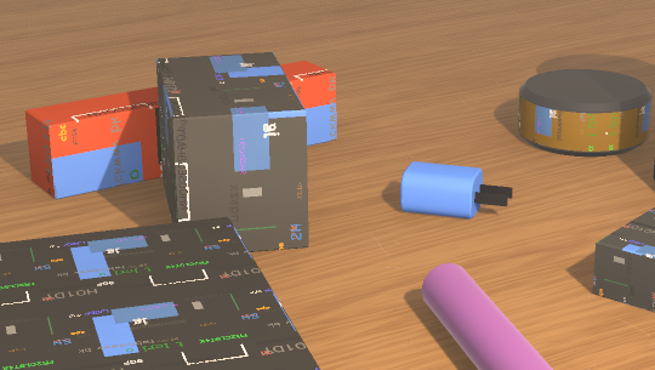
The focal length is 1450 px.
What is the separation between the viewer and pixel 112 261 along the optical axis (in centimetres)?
69.7

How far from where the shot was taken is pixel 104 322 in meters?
0.635

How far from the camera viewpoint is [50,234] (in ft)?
2.629

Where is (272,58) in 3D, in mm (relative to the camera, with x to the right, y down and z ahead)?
(-32, -73, 844)

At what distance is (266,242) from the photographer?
2.538ft

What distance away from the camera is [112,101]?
87.8 cm

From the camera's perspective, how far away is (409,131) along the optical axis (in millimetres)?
961

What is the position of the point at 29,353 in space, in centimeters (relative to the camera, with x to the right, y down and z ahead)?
(-12.4, 7.0, 60.8)

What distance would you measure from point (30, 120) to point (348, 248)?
0.702ft

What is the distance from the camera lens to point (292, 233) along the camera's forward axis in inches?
30.50

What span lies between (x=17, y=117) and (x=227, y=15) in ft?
1.009

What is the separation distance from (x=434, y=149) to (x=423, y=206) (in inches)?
4.62

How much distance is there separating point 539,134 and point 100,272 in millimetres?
342

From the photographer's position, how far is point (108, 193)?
86.0cm

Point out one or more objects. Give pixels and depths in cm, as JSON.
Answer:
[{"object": "book", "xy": [141, 353], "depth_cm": 60.6}, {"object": "plug", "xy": [448, 191], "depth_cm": 80.7}, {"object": "box", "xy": [235, 147], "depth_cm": 75.2}]
